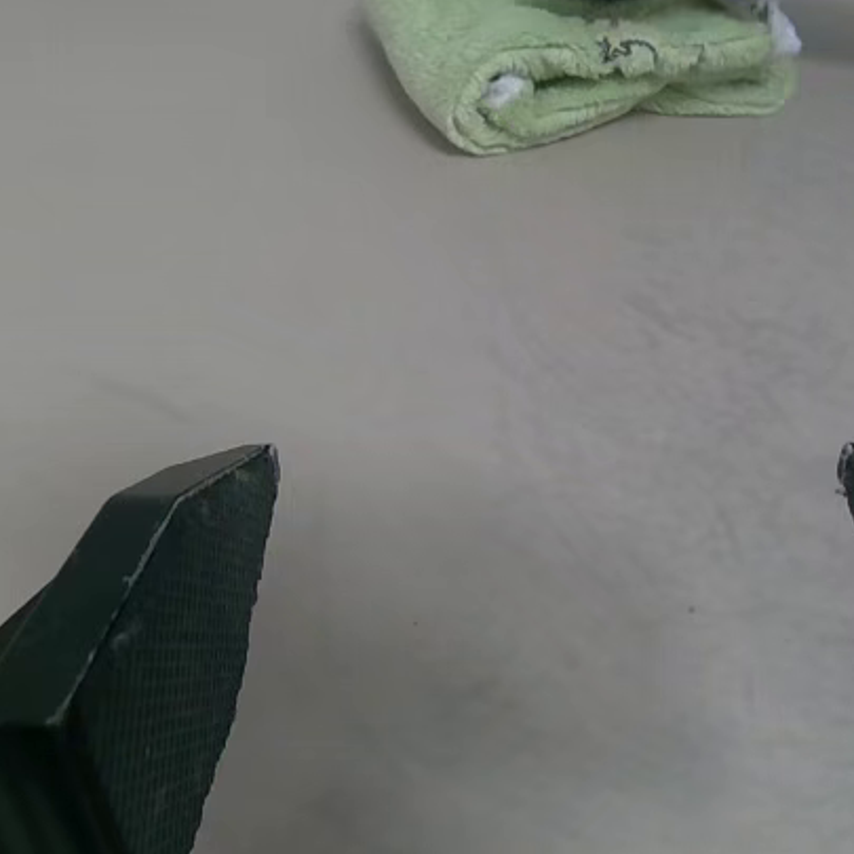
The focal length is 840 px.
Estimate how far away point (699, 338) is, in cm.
23.2
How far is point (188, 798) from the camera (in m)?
0.07
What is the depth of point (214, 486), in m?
0.08
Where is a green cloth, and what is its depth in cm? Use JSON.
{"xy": [460, 17], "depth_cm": 28.0}
